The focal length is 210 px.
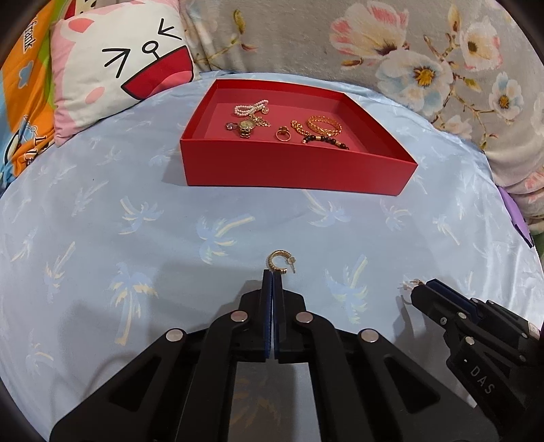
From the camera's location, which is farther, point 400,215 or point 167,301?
point 400,215

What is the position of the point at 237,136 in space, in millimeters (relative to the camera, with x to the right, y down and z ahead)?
(-45, -109, 252)

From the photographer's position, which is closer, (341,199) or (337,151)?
(337,151)

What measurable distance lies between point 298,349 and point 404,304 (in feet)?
0.40

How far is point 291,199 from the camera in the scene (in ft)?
0.62

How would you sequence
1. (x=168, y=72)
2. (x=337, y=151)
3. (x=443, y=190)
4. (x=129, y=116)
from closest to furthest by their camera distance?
(x=337, y=151)
(x=443, y=190)
(x=129, y=116)
(x=168, y=72)

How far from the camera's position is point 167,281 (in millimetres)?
124

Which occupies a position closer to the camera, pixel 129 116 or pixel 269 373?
pixel 269 373

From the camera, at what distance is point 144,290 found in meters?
0.12

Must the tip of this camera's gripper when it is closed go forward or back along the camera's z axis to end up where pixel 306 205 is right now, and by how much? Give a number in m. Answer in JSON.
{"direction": "forward", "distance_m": 0.057}

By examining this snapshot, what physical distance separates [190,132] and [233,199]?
3.10 inches

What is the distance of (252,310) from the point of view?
83 mm

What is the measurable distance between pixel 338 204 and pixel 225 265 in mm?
121

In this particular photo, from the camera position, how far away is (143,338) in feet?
0.31

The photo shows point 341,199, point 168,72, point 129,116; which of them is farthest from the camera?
point 168,72

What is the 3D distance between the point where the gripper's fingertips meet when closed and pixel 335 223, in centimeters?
8.1

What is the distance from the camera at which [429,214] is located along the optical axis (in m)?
0.21

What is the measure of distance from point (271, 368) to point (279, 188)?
152 mm

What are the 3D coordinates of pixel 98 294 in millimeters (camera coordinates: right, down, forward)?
(-123, 52, 104)

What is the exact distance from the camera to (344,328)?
0.12 m

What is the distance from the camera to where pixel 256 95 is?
1.072 feet

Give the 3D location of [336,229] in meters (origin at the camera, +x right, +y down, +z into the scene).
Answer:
(0.055, 0.007, 0.174)

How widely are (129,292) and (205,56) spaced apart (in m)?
0.58

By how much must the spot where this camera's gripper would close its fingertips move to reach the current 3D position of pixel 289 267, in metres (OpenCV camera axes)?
(0.012, -0.002, 0.014)

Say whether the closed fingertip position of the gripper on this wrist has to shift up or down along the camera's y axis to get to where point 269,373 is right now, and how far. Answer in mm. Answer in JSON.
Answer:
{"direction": "down", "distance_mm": 53}

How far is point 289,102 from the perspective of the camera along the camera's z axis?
13.44 inches

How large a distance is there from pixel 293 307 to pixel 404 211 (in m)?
0.19
